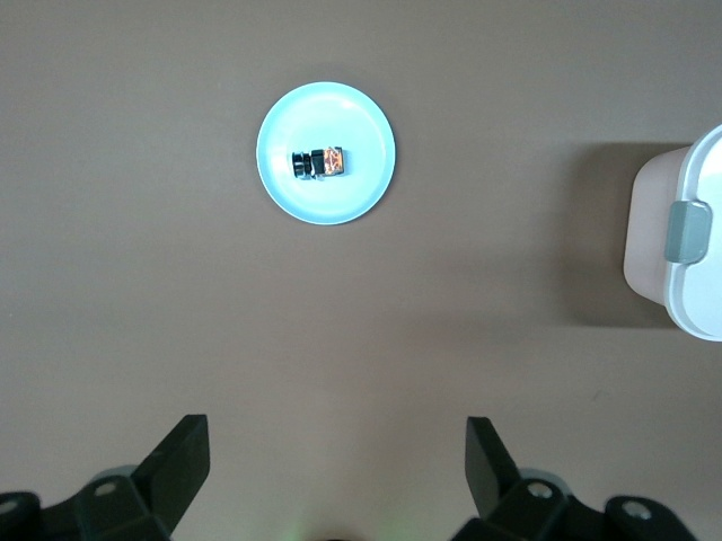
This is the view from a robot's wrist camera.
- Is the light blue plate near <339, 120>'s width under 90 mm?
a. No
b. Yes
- a
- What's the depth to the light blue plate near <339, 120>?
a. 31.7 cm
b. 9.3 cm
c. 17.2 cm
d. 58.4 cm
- d
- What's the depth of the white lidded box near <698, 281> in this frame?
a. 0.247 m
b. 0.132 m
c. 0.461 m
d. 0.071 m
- c
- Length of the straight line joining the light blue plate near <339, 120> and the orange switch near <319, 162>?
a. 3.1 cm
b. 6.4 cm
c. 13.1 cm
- b
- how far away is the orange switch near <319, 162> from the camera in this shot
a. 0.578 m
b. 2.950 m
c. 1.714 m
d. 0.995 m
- a
